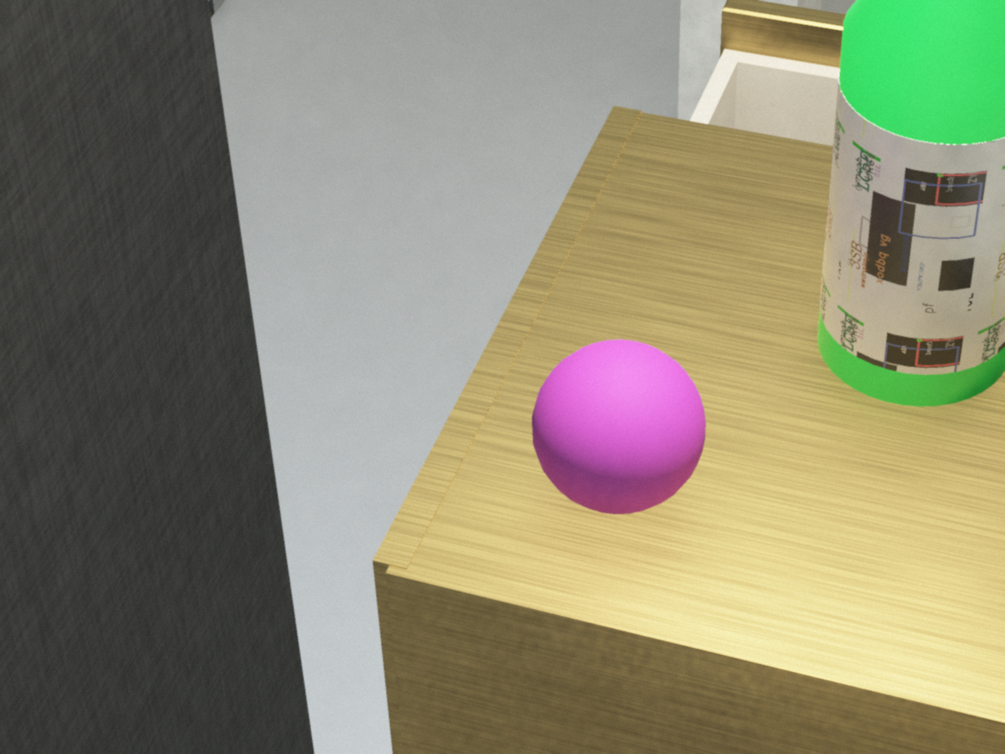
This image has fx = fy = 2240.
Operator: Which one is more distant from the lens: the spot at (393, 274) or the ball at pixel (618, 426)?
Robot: The spot at (393, 274)
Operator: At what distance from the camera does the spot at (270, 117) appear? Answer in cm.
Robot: Roughly 305 cm
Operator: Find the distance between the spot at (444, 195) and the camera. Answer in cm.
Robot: Roughly 291 cm
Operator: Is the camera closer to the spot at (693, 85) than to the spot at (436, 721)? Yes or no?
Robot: No
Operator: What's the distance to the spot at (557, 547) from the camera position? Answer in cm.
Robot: Roughly 73 cm
